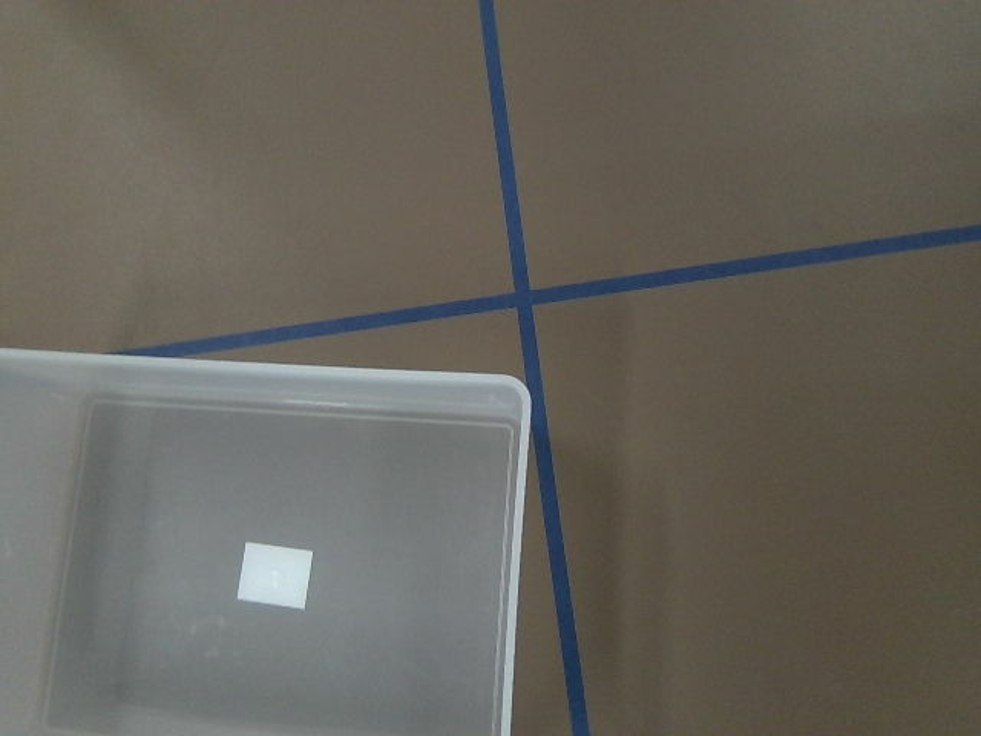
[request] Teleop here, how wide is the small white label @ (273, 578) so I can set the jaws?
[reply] 46 mm
